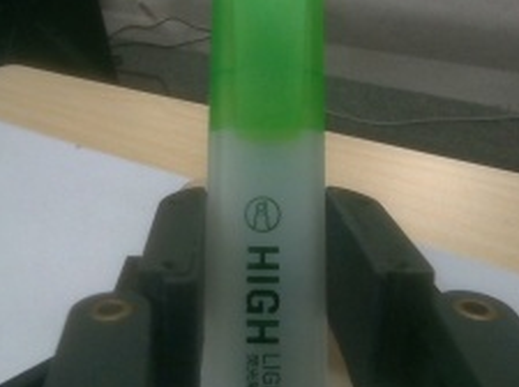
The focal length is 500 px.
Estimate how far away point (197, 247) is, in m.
0.080
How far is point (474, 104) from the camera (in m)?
1.430
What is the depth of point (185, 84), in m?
1.561
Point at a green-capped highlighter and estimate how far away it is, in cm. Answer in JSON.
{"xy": [264, 369], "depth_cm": 8.6}
